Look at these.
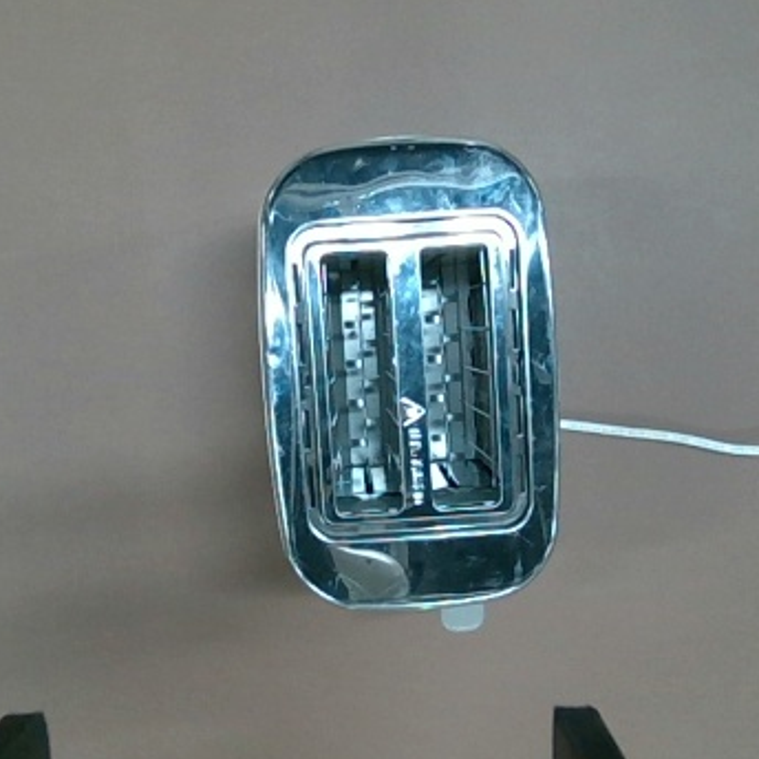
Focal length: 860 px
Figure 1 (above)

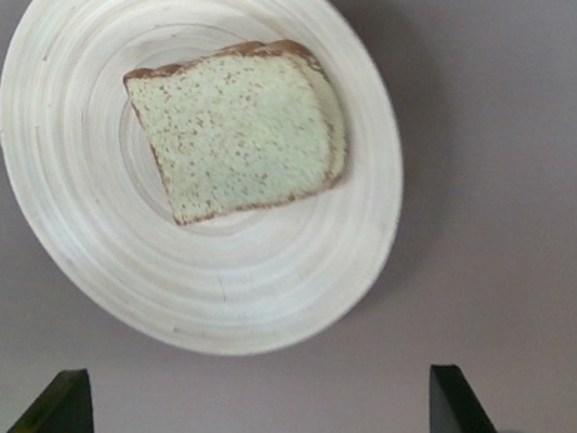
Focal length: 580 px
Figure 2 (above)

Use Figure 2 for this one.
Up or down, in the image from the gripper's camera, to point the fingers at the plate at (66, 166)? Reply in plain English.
Go up to aim at the plate at (66, 166).
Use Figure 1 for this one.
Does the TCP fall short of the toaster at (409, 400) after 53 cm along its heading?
no
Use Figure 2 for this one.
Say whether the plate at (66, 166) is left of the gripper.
yes
